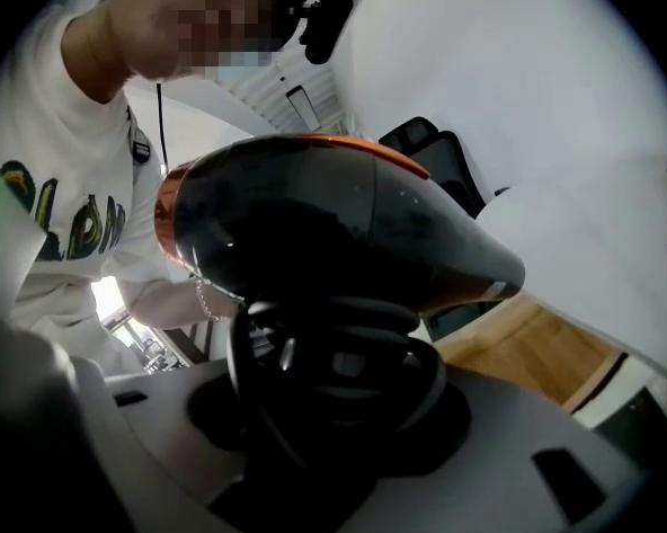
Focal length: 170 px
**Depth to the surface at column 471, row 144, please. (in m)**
Roughly 0.598 metres.

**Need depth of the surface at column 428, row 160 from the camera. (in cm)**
It's roughly 74.2 centimetres from the lens.

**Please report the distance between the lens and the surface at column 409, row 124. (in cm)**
That's 70.3 centimetres.

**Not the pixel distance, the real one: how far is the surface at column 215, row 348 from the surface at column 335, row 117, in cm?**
My estimate is 379.5 centimetres.

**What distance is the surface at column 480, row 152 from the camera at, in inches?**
Estimated at 22.7 inches.

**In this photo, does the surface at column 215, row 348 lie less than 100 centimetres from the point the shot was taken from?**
No

